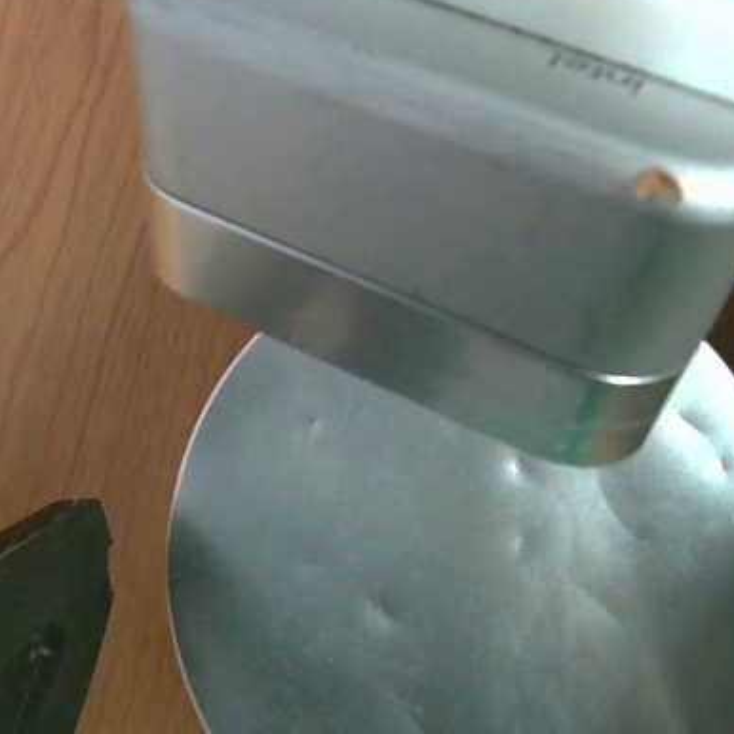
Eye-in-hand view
sensor-to-round metal lid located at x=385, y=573 distance: 0.10 m
the round metal lid sideways distance from gripper: Left: 0.01 m
